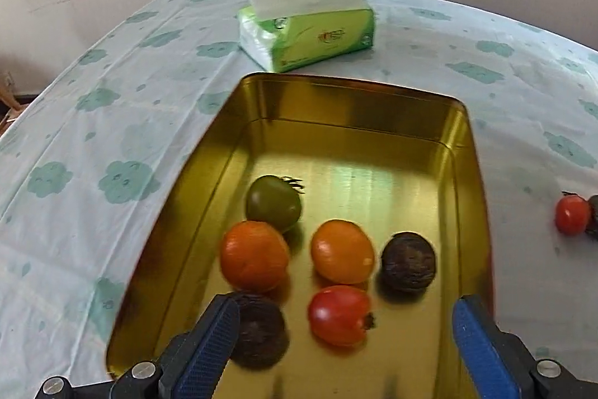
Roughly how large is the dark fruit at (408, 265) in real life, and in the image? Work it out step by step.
Real span ≈ 3.6 cm
Edges: (407, 292), (410, 231)
Apparent span = √((410 - 407)² + (292 - 231)²) = 61 px
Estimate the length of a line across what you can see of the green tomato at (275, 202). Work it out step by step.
Real span ≈ 3.5 cm
Edges: (248, 192), (301, 213)
Apparent span = √((301 - 248)² + (213 - 192)²) = 57 px
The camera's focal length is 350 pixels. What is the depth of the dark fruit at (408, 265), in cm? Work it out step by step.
Distance = focal length · real span / apparent span = 350 · 3.6 / 61 = 20.7 cm
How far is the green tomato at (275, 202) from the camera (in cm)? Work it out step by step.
Distance = focal length · real span / apparent span = 350 · 3.5 / 57 = 21.5 cm
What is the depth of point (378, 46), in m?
0.385
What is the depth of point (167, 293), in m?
0.182
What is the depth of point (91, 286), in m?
0.187
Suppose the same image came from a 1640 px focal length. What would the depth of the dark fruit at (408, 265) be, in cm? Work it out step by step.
Distance = focal length · real span / apparent span = 1640 · 3.6 / 61 = 96.8 cm
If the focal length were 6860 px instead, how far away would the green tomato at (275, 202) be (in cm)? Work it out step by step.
Distance = focal length · real span / apparent span = 6860 · 3.5 / 57 = 421.2 cm
